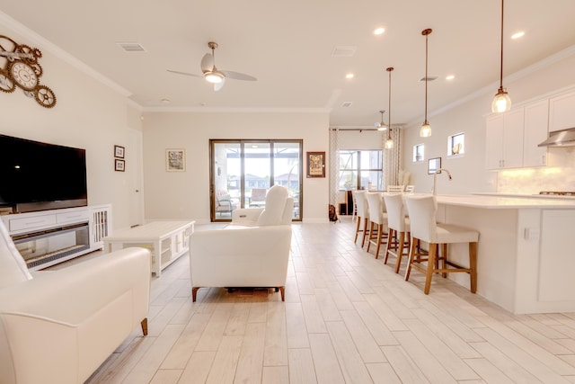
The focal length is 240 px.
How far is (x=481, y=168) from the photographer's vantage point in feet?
16.5

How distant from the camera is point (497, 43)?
3213 millimetres

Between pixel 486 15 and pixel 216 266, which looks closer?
pixel 216 266

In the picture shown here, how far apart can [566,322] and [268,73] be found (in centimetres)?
457

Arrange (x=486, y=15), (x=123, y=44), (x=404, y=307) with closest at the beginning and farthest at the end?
(x=404, y=307), (x=486, y=15), (x=123, y=44)

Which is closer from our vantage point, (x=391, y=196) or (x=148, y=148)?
(x=391, y=196)

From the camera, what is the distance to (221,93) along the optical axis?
5.12 meters

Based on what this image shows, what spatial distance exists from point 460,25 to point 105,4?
159 inches

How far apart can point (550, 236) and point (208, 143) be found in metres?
6.18

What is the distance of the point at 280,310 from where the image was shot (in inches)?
78.5

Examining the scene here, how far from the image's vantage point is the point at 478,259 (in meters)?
2.28

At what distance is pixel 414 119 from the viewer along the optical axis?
7168mm

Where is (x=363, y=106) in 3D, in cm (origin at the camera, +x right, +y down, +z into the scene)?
(191, -215, 598)

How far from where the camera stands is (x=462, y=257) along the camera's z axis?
2.50 meters

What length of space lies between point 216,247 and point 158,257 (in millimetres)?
1175

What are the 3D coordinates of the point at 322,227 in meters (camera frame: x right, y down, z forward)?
(0.85, 0.86, 5.69)

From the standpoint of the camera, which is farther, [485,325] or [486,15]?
[486,15]

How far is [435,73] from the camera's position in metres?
4.12

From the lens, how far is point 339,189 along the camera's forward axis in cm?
792

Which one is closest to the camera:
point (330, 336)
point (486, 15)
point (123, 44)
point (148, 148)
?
point (330, 336)

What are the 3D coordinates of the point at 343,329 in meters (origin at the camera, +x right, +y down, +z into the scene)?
(0.41, 1.00, 1.72)

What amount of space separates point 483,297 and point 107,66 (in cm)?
593

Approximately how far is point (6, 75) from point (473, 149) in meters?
7.81
